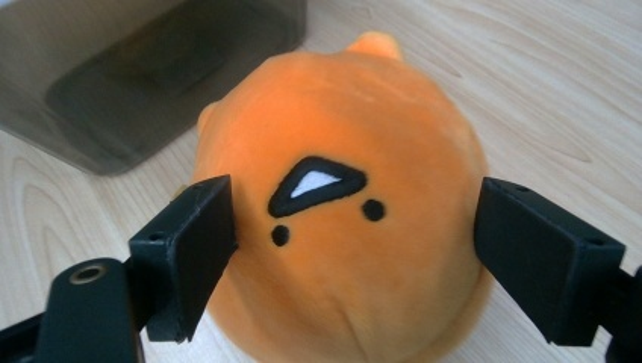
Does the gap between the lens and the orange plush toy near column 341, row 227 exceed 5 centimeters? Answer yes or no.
Yes.

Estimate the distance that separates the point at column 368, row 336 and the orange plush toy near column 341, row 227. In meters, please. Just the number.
0.031

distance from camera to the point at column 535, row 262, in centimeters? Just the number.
7.5

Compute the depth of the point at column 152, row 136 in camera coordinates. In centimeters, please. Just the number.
21.5

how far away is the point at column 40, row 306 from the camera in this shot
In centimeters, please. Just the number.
18.4

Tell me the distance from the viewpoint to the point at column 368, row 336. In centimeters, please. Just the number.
9.0

